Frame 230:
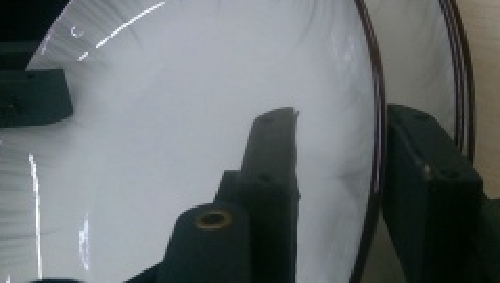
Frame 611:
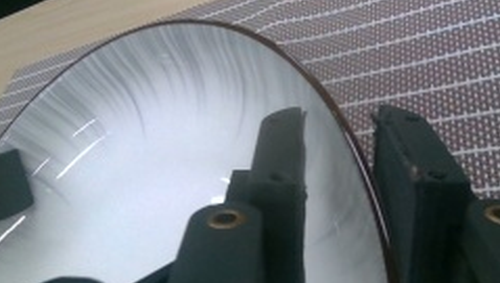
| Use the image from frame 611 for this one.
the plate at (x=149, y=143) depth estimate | 189 millimeters. |
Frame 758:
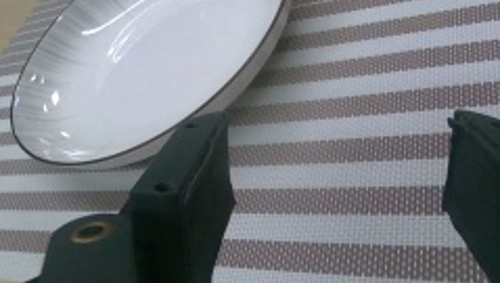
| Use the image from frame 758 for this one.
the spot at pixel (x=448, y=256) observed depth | 148 millimeters. |
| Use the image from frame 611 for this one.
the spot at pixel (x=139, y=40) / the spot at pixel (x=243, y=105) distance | 47 millimeters. |
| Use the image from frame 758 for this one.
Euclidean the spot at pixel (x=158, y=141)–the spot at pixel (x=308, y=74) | 79 millimeters. |
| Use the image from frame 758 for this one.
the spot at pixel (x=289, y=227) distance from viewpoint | 183 millimeters. |
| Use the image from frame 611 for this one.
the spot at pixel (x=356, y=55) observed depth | 177 millimeters. |
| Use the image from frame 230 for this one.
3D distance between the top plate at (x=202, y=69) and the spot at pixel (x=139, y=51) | 34 millimeters. |
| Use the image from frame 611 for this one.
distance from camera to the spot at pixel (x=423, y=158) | 80 millimeters. |
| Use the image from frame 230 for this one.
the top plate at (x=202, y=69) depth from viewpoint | 191 millimeters. |
